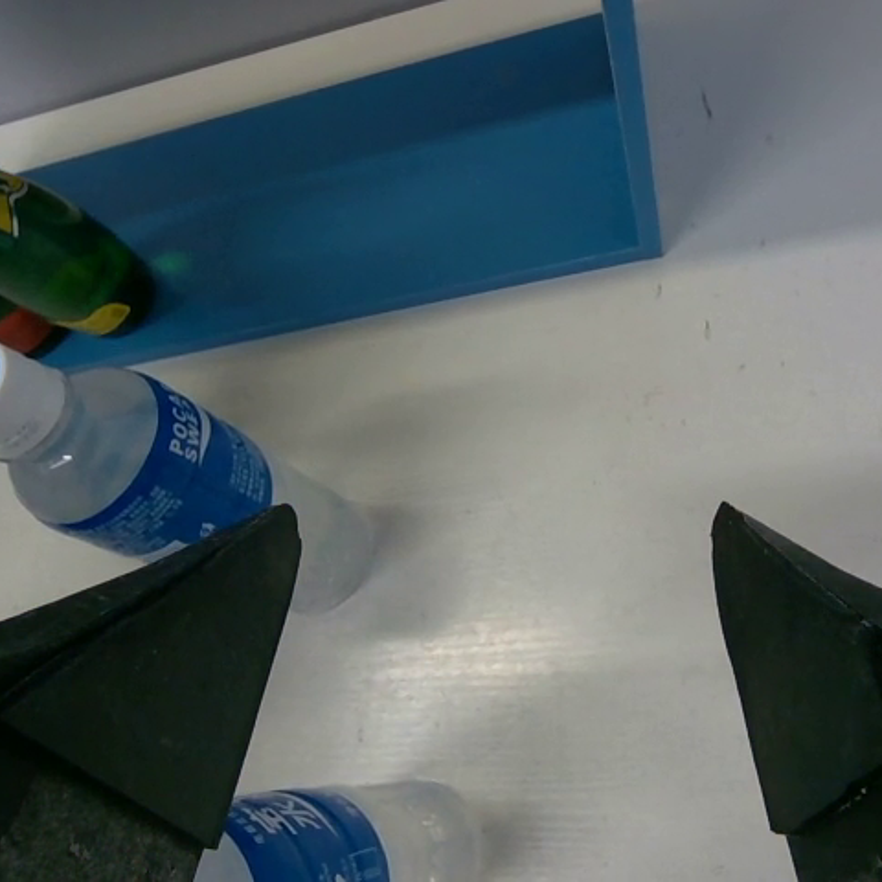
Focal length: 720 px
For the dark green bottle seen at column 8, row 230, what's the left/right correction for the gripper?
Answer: Left: 27.2 centimetres.
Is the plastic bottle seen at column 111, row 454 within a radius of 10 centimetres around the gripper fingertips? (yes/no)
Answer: No.
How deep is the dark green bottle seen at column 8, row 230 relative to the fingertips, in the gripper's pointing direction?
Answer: About 24.3 centimetres.
